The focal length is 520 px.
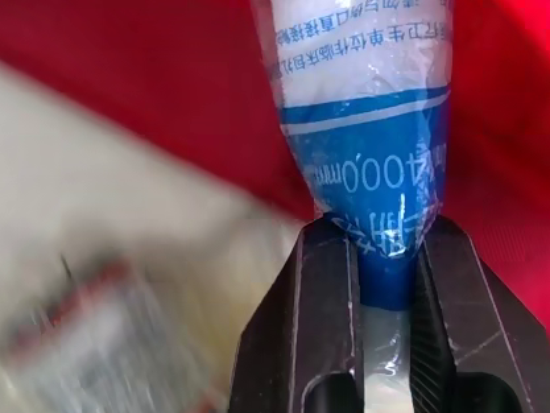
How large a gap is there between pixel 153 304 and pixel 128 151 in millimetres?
33

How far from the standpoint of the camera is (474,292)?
0.218ft

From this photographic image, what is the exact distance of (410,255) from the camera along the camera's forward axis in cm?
7.5

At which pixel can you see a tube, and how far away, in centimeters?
[354, 65], 6.9 centimeters

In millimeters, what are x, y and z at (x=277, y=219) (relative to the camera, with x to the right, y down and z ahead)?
(1, 3, 106)

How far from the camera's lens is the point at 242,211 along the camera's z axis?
0.11 m

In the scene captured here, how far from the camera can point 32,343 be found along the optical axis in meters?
0.11

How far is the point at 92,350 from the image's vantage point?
0.11m

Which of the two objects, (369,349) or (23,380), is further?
(23,380)

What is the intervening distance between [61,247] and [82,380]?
2.9cm

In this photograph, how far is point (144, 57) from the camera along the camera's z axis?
0.10 metres

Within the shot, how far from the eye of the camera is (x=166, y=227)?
111mm

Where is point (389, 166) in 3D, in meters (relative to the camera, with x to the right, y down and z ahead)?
(0.016, -0.006, 0.072)

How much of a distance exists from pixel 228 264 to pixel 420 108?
0.06 meters

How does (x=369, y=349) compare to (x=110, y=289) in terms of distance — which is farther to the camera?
(x=110, y=289)

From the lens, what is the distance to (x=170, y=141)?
0.355 feet

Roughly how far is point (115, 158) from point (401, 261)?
0.07 meters
